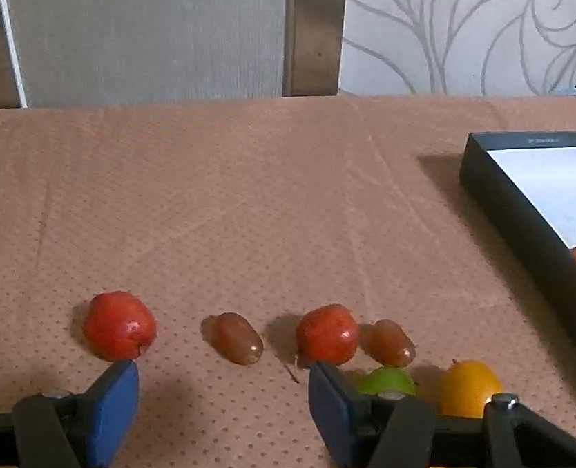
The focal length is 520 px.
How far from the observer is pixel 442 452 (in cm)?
9.4

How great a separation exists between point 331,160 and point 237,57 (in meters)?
0.182

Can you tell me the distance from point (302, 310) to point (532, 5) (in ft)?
1.824

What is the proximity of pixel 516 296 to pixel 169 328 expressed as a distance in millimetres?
208

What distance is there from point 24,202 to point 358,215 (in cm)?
23.6

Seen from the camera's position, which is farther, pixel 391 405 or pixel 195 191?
pixel 195 191

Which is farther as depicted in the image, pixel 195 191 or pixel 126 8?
pixel 126 8

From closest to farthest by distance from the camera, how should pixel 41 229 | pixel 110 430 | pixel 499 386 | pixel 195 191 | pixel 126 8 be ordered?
pixel 110 430, pixel 499 386, pixel 41 229, pixel 195 191, pixel 126 8

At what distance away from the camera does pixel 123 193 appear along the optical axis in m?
0.350

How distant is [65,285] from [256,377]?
0.410ft

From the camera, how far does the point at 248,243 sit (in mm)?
318

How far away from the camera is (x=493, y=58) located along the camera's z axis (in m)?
0.623

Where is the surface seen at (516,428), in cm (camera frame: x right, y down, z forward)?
(4.6, 3.7, 9.0)

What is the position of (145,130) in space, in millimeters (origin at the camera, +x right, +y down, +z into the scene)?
(-119, -88, 418)

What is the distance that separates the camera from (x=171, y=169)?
1.233 ft

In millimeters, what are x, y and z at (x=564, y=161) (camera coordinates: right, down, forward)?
(244, -64, 405)

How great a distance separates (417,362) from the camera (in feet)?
0.839

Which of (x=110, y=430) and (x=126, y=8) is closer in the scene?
(x=110, y=430)

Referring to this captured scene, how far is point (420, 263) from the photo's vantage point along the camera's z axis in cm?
31.5

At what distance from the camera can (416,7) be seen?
0.559 meters

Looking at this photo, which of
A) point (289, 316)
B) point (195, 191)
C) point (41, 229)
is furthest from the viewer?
point (195, 191)

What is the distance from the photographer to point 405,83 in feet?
2.052

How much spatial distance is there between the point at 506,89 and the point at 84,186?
573 millimetres
